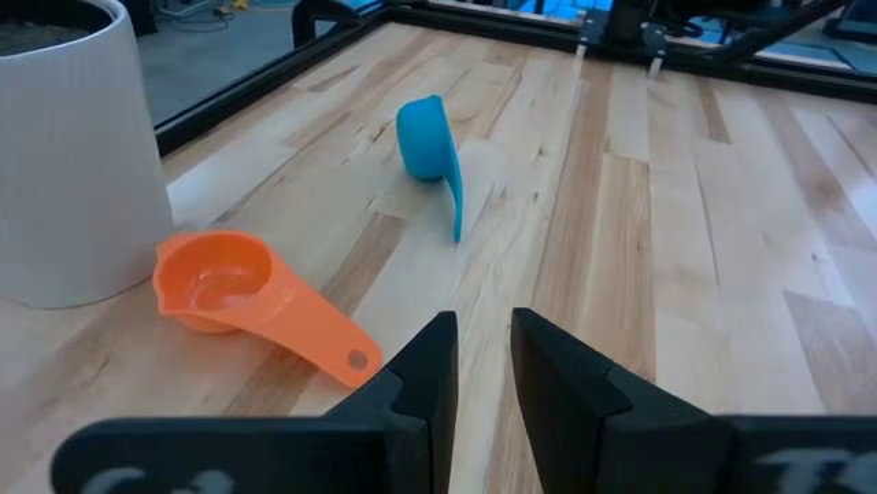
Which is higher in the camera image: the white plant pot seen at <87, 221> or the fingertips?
the white plant pot seen at <87, 221>
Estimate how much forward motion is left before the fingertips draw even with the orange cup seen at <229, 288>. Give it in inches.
approximately 5.5in
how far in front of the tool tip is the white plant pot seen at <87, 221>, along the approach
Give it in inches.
approximately 4.9in
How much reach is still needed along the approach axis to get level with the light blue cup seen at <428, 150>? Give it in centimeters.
approximately 25.3cm
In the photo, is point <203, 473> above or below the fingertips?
below
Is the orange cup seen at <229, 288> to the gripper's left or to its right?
left
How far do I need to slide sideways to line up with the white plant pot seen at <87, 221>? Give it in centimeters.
19.7cm to the left
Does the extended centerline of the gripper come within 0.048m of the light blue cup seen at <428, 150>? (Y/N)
Y
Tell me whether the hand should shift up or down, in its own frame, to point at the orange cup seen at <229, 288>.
down
